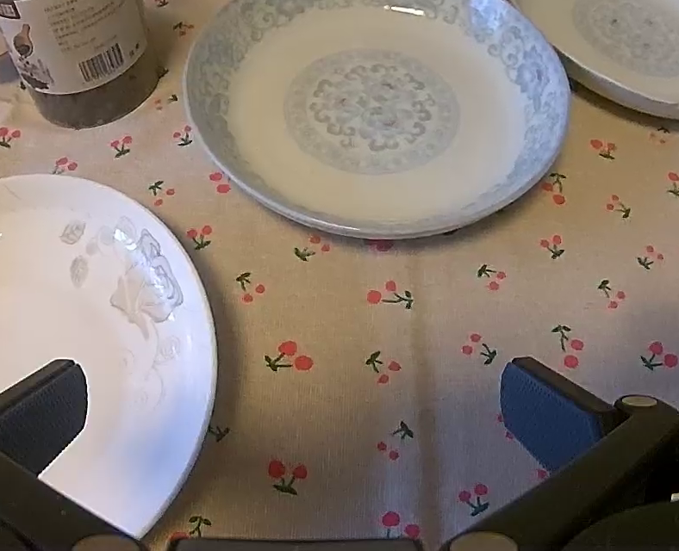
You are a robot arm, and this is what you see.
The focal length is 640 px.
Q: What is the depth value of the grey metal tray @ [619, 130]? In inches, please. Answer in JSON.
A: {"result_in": null}
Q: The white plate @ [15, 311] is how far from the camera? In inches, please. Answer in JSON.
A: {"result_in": 9.7}
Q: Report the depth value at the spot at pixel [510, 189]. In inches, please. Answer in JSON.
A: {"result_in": 10.2}
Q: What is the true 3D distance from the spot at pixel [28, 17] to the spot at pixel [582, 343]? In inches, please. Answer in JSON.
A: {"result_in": 10.6}
